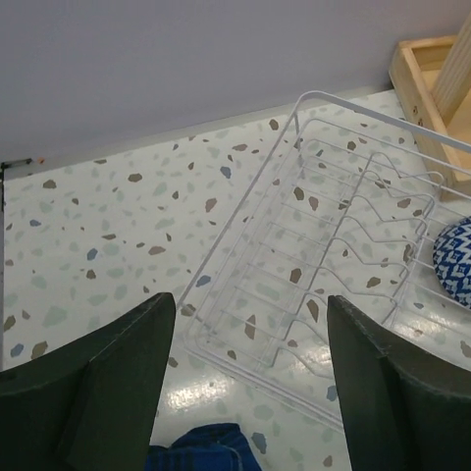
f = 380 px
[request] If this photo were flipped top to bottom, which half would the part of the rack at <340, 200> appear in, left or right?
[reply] Right
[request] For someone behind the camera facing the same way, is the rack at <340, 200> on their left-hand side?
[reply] No
